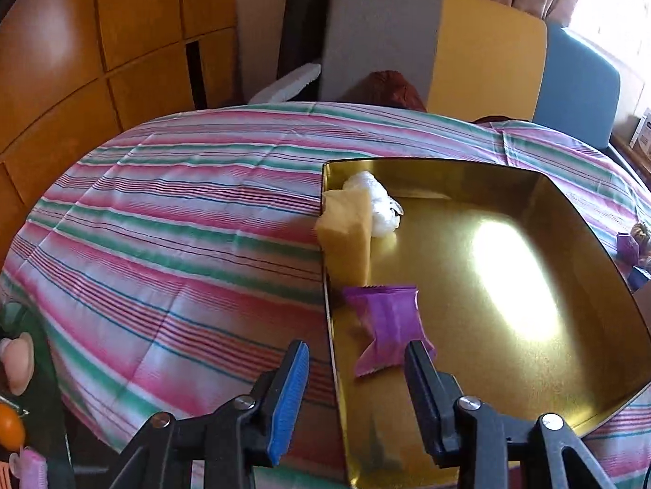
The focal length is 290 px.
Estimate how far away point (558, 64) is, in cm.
60.2
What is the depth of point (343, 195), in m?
0.20
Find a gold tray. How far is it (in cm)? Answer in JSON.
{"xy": [527, 310], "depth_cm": 22.6}
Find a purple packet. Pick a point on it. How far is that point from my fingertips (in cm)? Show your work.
Where the fingertips would meet: at (355, 346), depth ≈ 13.1 cm
Purple packet: at (386, 310), depth ≈ 18.5 cm
Ahead = object depth − fingertip depth = 18.5 − 13.1 = 5.4 cm
Right of the fingertips ≈ 2.0 cm
Down from the fingertips ≈ -0.9 cm
Distance = √(ahead² + right² + down²) = √(5.4² + 2.0² + (-0.9)²) = 5.8 cm
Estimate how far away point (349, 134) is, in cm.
40.3
